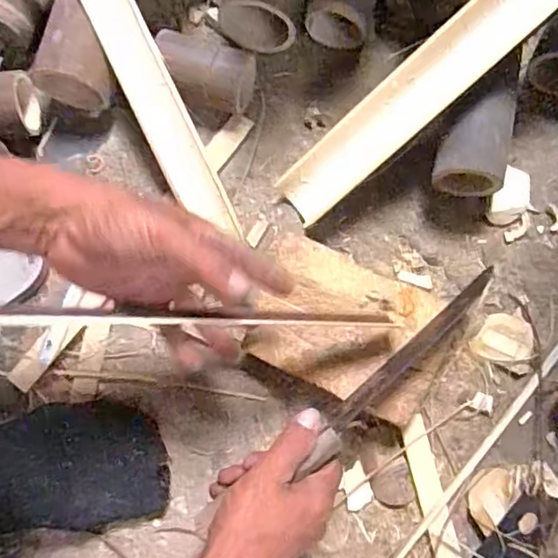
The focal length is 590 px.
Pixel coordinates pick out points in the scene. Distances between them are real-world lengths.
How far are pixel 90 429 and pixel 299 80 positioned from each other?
15.26 inches

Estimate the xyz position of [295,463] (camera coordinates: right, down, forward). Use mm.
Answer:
(12, 132, 419)

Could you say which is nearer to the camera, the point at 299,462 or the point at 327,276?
the point at 299,462

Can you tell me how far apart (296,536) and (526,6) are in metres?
0.443

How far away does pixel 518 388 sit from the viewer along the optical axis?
20.12 inches

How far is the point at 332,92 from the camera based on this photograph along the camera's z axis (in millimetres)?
586

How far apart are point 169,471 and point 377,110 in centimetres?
36.6

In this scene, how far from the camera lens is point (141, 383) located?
1.775ft

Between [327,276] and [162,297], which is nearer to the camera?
[162,297]

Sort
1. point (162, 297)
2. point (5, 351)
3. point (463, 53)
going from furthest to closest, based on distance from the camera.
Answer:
point (5, 351) → point (463, 53) → point (162, 297)

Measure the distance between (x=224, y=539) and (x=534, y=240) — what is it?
1.249 feet

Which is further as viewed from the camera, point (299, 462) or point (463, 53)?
point (463, 53)

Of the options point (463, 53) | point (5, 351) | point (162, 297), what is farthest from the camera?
point (5, 351)

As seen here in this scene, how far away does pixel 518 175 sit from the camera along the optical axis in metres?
0.546

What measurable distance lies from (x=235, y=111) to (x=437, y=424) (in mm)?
352

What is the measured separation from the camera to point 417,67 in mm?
501

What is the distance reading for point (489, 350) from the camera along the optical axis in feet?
1.704

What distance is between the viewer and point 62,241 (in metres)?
0.373

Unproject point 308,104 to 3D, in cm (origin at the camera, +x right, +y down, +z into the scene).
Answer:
(3.0, -17.5, 58.7)

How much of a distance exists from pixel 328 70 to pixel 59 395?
0.402 meters

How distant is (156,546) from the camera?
1.670 feet

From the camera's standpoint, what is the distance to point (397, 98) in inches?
20.22

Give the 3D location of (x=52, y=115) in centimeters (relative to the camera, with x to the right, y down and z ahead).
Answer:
(-22.2, -16.1, 58.9)
